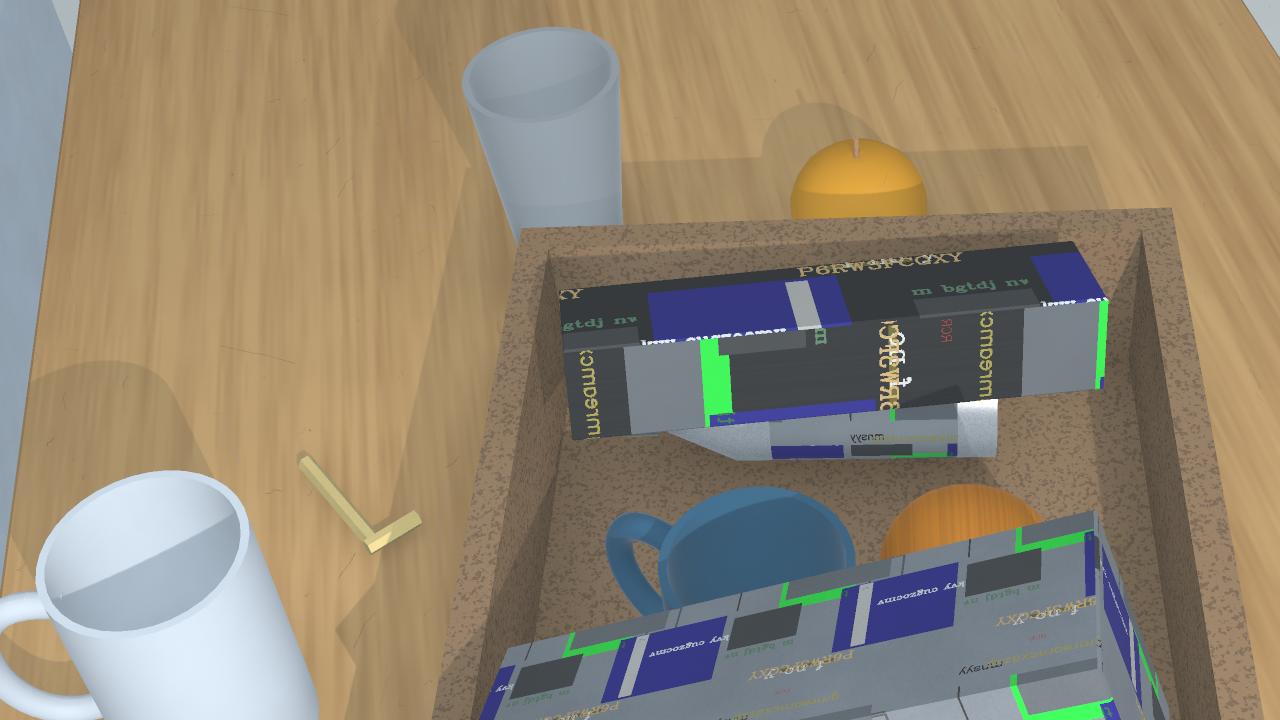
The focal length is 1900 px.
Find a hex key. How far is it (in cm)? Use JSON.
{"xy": [353, 514], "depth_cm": 77.2}
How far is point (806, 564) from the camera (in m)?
0.665
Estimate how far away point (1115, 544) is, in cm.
72.3
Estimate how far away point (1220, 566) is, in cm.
62.2
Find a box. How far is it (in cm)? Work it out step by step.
Location: (832, 339)
Opposite edges: (564, 365), (1107, 313)
Span in the image = √((1107 - 564)² + (365 - 313)²) = 545 px
Actual span ≈ 19.6 cm
Distance from the camera = focal length × actual span / span in the image = 1900 × 19.6 / 545 = 68.3 cm
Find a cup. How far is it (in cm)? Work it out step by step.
Location: (556, 149)
Opposite edges: (482, 146), (619, 117)
Span in the image = √((619 - 482)² + (146 - 117)²) = 140 px
Actual span ≈ 6.0 cm
Distance from the camera = focal length × actual span / span in the image = 1900 × 6.0 / 140 = 81.4 cm
